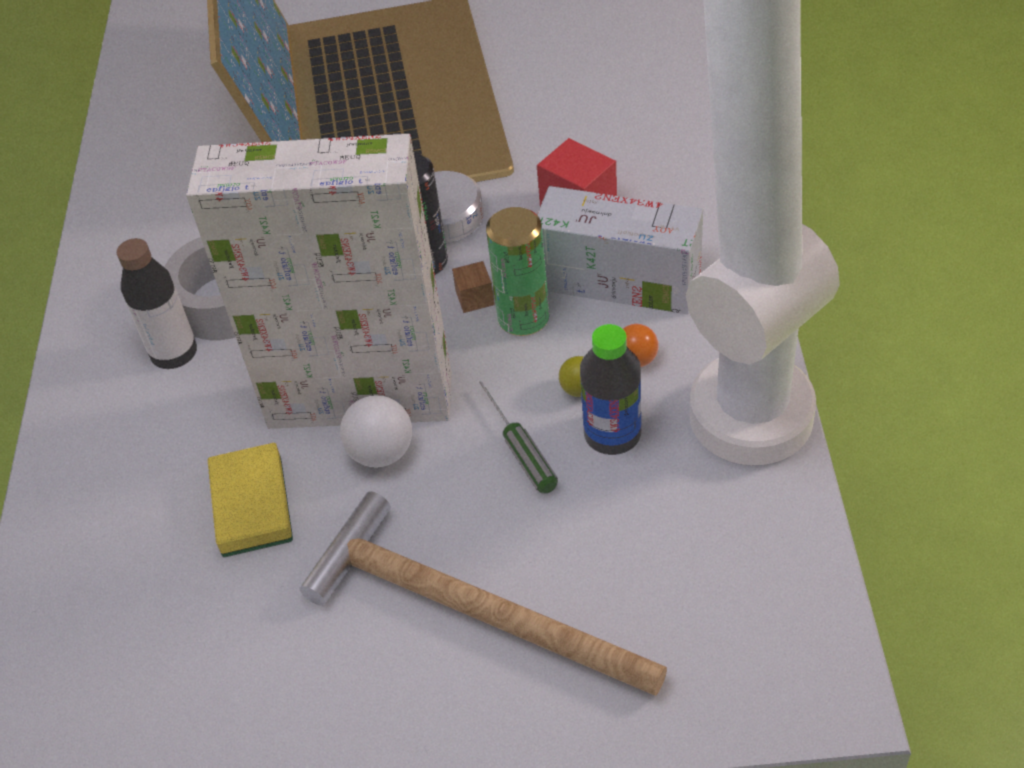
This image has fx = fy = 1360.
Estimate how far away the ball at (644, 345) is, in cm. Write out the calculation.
True size ≈ 3.8 cm
Endpoints: (630, 325), (653, 358)
Size in the image = sqrt((653 - 630)^2 + (358 - 325)^2) = 40 px
Distance from the camera = focal length * true size / size in the image = 1360 * 3.8 / 40 = 129.2 cm
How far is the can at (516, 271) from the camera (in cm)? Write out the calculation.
True size ≈ 5.2 cm
Endpoints: (492, 274), (545, 268)
Size in the image = sqrt((545 - 492)^2 + (274 - 268)^2) = 53 px
Distance from the camera = focal length * true size / size in the image = 1360 * 5.2 / 53 = 133.4 cm
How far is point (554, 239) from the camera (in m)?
1.35
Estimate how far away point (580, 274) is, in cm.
137.5
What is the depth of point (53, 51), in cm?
286.2
